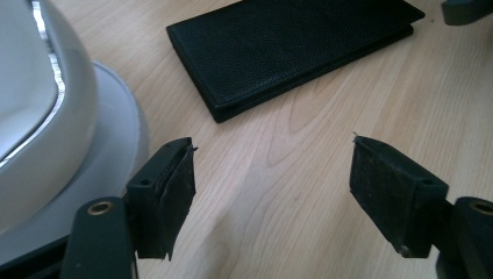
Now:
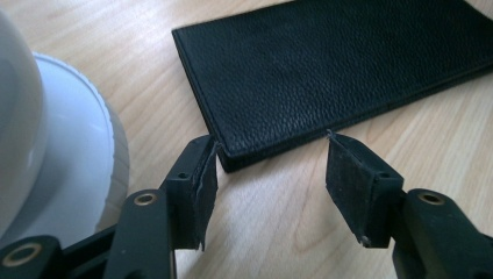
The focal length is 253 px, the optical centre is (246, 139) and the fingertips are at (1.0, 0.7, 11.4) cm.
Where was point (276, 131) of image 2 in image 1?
[248, 89]
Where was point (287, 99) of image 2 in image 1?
[254, 67]
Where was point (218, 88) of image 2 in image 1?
[204, 65]
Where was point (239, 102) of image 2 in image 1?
[220, 72]
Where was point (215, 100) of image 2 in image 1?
[204, 73]
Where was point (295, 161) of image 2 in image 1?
[265, 111]
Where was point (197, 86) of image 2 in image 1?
[189, 65]
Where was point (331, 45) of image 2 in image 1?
[284, 27]
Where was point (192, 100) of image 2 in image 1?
[186, 77]
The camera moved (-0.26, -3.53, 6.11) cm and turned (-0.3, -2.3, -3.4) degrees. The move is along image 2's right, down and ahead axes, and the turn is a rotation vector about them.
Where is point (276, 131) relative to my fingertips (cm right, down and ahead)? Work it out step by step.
Match in image 1: (248, 89)
Lens distortion: small
Without the rotation = (248, 89) rotated by (0.3, 2.3, 3.4) degrees = (261, 88)
Disparity in y = 88 - 131 = -43 px
Pixels from centre = 88 - 139 = -51 px
Depth = (focal length · move down - pixels from centre · move ahead) / disparity = (253 · (-3.53) - (-51) · 6.11) / (-43) = (-893.09 - (-311.61)) / (-43) = -581.48 / (-43) = 13.5 cm
Right of the camera = (x - centre x) · depth / focal length = (276 - 246) · 13.5 / 253 = 1.6 cm
Down from the camera = (y - centre y) · depth / focal length = (131 - 139) · 13.5 / 253 = -0.4 cm
From the fingertips = (right, down, depth) - fingertips = (1.6, -0.4, 13.5) - (1.0, 0.7, 11.4) = (0.6, -1.1, 2.1) cm
If I closed now, would that point be between the fingertips? no
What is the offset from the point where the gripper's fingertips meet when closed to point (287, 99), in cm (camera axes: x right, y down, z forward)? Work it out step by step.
Match in image 1: (254, 67)
Lens distortion: small
Without the rotation = (254, 67) rotated by (0.3, 2.3, 3.4) degrees = (269, 66)
Disparity in y = 66 - 99 = -33 px
Pixels from centre = 66 - 139 = -73 px
Depth = (focal length · move down - pixels from centre · move ahead) / disparity = (253 · (-3.53) - (-73) · 6.11) / (-33) = (-893.09 - (-446.03)) / (-33) = -447.06 / (-33) = 13.5 cm
Right of the camera = (x - centre x) · depth / focal length = (287 - 246) · 13.5 / 253 = 2.2 cm
Down from the camera = (y - centre y) · depth / focal length = (99 - 139) · 13.5 / 253 = -2.1 cm
From the fingertips = (right, down, depth) - fingertips = (2.2, -2.1, 13.5) - (1.0, 0.7, 11.4) = (1.2, -2.8, 2.1) cm
If I closed now, would that point be between the fingertips? no
